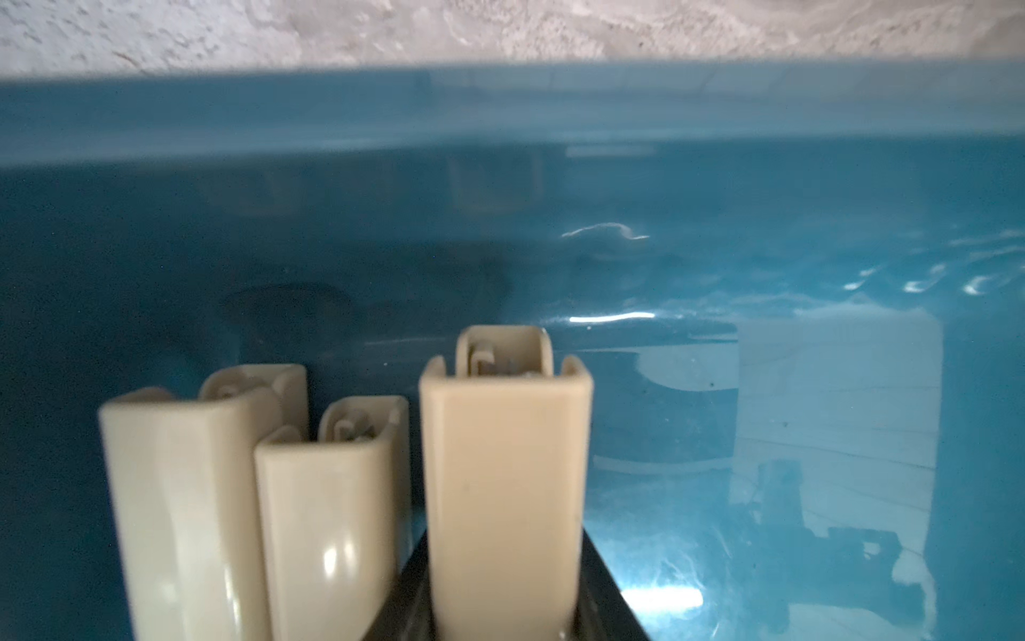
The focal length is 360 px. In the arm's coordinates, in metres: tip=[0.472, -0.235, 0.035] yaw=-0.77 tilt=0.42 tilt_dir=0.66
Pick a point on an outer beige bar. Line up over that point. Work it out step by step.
Outer beige bar: pixel (194, 564)
Spot straight below the gripper: (505, 529)
Offset right in the image ≈ -0.062 m
Offset up in the image ≈ 0.008 m (measured parallel to the ground, though from here the point appears below the landing spot)
Image right, in the arm's axes = (cos(yaw), sin(yaw)) = (cos(-0.77), sin(-0.77)) = (0.718, -0.696)
Image up, in the arm's axes = (-sin(yaw), cos(yaw)) = (0.696, 0.718)
Move = offset right × image right + offset up × image up = -0.062 × (0.718, -0.696) + 0.008 × (0.696, 0.718) = (-0.039, 0.049) m
New position = tip + move = (0.472, -0.235) + (-0.039, 0.049) = (0.433, -0.186) m
Length of the move = √((-0.039)² + 0.049²) = 0.063 m
Already lined up (within 0.02 m)? 0.063 ≥ 0.02, so no
